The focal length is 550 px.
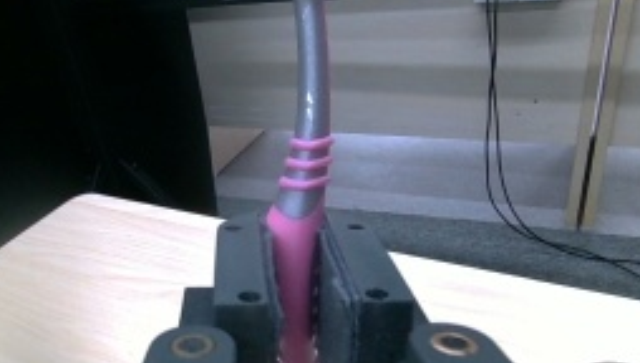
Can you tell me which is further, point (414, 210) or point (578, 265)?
point (414, 210)

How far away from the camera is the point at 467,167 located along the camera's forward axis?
162.9 cm

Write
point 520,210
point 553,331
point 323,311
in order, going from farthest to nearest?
point 520,210 > point 553,331 > point 323,311

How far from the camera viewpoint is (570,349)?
34.9 cm

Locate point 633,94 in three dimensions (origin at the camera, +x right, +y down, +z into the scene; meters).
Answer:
(0.654, -0.179, 1.277)

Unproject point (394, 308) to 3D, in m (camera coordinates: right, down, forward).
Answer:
(0.010, 0.018, 0.076)

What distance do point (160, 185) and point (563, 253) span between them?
1041mm

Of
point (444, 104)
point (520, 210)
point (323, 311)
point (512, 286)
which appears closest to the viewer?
point (323, 311)

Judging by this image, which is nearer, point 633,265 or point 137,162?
point 633,265

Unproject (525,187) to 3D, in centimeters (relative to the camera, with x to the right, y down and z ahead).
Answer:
(53.9, 2.1, 155.2)

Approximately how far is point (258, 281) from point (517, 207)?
62.79 inches

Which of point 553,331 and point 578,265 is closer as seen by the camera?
point 553,331

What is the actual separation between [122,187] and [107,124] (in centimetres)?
17.7

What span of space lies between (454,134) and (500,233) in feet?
0.950

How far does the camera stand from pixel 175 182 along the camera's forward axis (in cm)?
146.9

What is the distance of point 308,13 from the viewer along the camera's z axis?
0.099 m

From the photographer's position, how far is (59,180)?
1.398 meters

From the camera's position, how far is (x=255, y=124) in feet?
5.503

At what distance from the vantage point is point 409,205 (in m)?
1.658

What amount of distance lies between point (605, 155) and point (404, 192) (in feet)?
1.705

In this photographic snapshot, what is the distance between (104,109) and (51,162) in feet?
0.655

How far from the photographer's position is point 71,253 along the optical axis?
1.647 feet

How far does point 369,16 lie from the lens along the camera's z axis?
1387 mm
